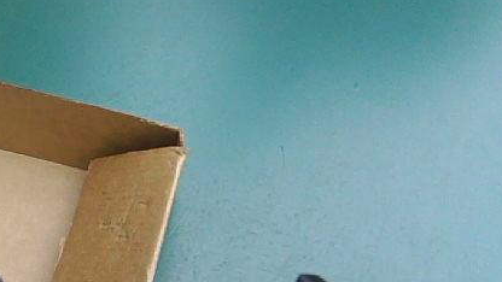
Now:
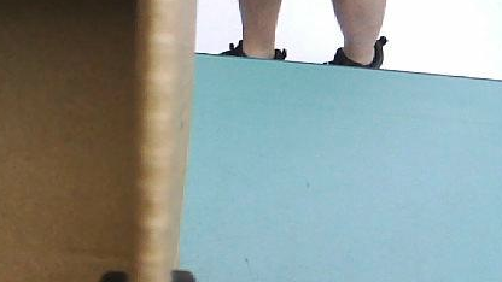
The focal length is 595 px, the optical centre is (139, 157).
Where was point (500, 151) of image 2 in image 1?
out of view
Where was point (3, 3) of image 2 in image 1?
out of view
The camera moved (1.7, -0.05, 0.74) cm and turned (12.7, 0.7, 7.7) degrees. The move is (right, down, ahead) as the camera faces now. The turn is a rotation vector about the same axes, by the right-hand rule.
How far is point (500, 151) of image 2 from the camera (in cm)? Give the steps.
Match in image 1: out of view, so can't triangulate
Estimated depth ~ 51.4 cm
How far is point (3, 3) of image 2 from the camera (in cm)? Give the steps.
Match in image 1: out of view, so can't triangulate
Estimated depth ~ 18.0 cm
